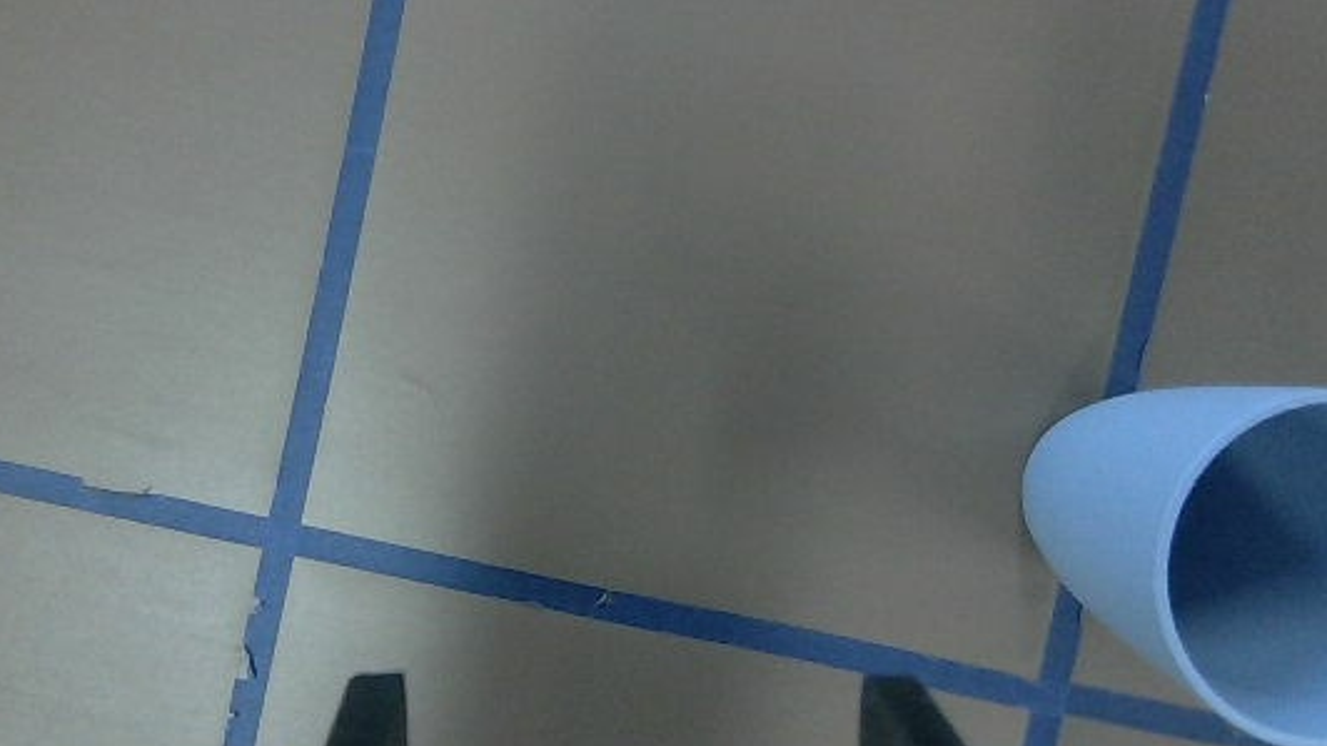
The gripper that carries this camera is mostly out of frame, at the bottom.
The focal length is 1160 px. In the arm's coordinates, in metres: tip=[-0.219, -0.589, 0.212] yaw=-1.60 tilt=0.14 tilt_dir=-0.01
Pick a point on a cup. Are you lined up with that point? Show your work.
Cup: pixel (1178, 502)
Going straight down, the gripper lands at: (589, 525)
Gap right in the picture ≈ 0.125 m
Gap up in the picture ≈ 0.018 m
Picture right, in the arm's axes = (cos(yaw), sin(yaw)) = (cos(-1.60), sin(-1.60)) = (-0.029, -1.000)
Picture up, in the arm's axes = (-sin(yaw), cos(yaw)) = (1.000, -0.029)
Move = gap right × picture right + gap up × picture up = 0.125 × (-0.029, -1.000) + 0.018 × (1.000, -0.029) = (0.014, -0.126) m
Goal = tip + move = (-0.219, -0.589) + (0.014, -0.126) = (-0.205, -0.715) m
Distance to move = √(0.014² + (-0.126)²) = 0.127 m
Lined up (within 0.02 m)? 0.127 ≥ 0.02, so no
